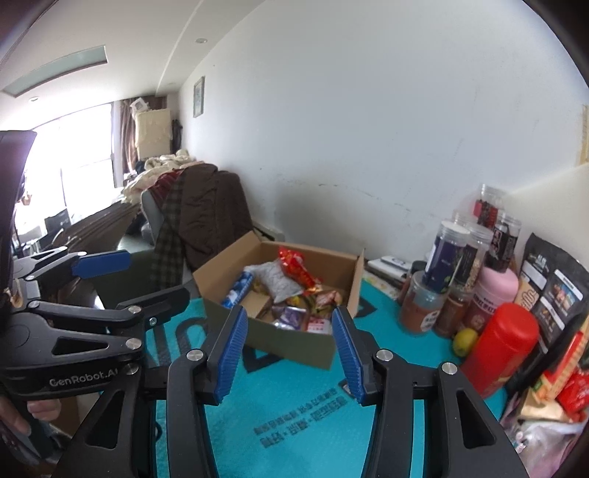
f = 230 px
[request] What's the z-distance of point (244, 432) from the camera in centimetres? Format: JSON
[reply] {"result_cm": 22.1}
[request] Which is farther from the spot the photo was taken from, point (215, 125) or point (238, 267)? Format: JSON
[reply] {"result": "point (215, 125)"}
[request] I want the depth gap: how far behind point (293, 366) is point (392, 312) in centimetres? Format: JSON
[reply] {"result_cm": 11.5}
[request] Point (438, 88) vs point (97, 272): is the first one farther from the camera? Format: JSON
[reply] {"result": true}
